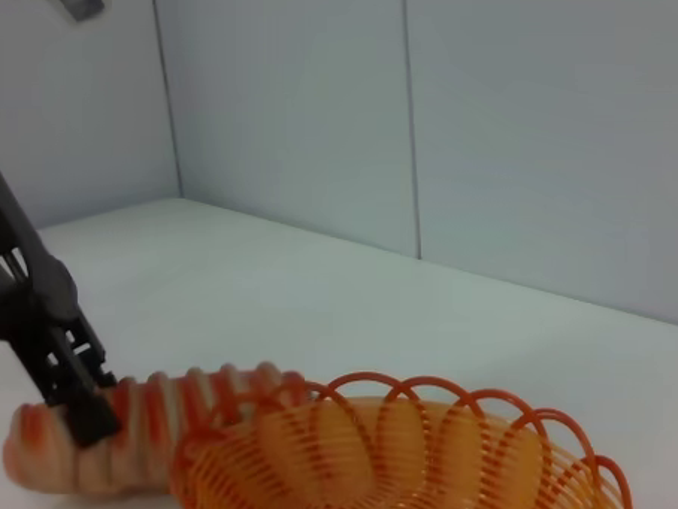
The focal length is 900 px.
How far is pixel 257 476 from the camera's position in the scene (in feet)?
1.34

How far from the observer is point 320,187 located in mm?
848

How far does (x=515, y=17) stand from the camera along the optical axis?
0.61m

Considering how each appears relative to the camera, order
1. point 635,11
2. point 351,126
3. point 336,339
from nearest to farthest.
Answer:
point 635,11 < point 336,339 < point 351,126

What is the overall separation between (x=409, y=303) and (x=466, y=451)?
0.28 metres

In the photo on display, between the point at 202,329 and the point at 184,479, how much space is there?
0.952 feet

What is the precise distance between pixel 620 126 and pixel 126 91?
0.62m

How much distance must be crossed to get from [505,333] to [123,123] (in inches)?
23.00

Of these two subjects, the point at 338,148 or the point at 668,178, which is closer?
the point at 668,178

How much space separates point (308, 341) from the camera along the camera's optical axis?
0.62m

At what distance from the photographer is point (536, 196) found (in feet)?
2.11

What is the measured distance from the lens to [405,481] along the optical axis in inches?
15.99

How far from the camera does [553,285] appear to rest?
0.66 meters

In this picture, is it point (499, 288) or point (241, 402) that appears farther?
point (499, 288)

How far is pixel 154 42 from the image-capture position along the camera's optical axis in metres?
1.02

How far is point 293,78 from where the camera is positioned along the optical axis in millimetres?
832

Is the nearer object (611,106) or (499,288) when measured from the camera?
(611,106)

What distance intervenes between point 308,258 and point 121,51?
37.4 cm

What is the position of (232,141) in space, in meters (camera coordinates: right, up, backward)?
(-0.112, 0.120, -0.948)

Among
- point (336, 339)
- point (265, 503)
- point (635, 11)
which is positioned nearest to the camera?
point (265, 503)

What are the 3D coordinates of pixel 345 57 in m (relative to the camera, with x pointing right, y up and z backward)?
(0.006, 0.167, -0.762)

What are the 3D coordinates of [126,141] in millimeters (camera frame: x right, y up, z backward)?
(-242, 129, -1028)

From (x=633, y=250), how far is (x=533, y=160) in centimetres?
9.4
